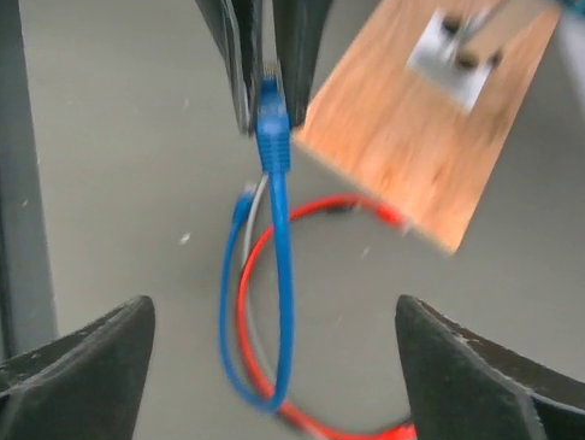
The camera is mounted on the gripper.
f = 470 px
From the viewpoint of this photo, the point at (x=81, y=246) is sixteen inches away.
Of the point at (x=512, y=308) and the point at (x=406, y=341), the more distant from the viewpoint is the point at (x=512, y=308).
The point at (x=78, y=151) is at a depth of seventeen inches.
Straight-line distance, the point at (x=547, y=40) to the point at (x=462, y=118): nine inches.
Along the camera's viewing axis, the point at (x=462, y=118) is twenty-three inches out.
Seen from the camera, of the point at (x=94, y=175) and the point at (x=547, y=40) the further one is the point at (x=547, y=40).
